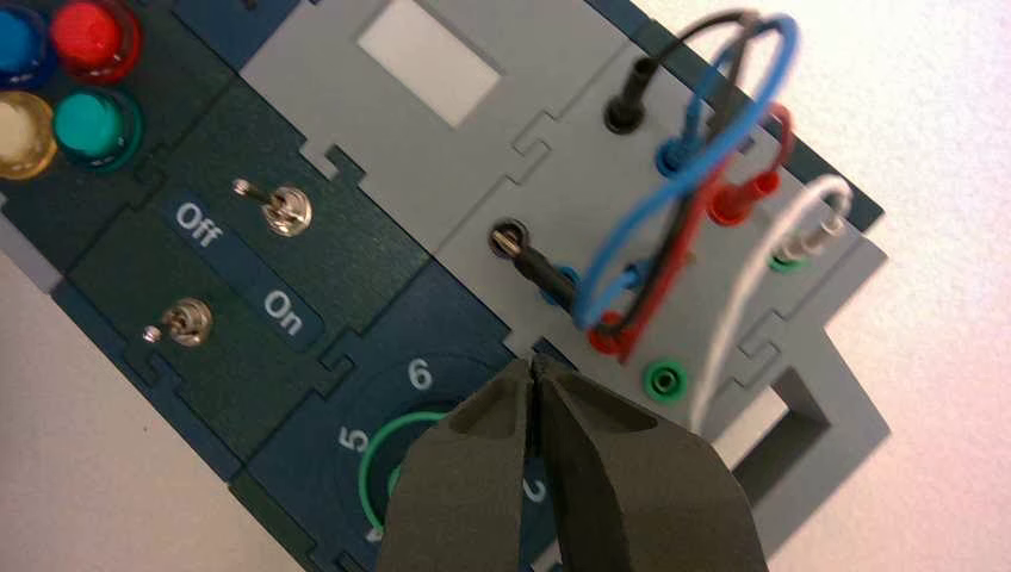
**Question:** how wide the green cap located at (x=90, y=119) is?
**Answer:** 2.4 centimeters

